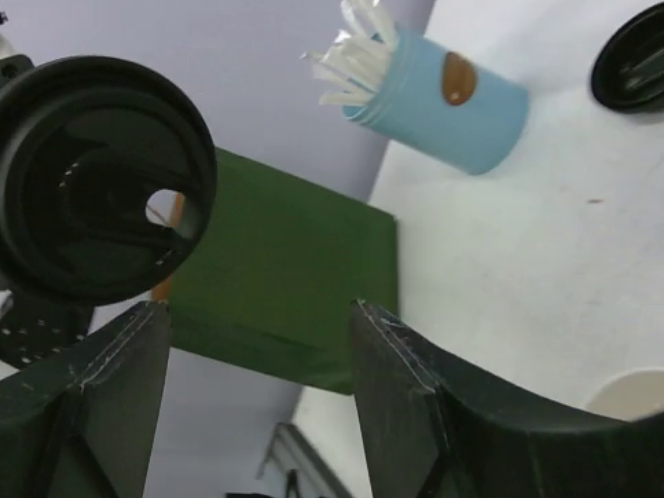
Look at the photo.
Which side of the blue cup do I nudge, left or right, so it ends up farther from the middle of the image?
Left.

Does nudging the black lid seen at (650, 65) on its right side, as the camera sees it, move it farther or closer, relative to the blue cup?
Closer.

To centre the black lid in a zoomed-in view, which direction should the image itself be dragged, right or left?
Left.

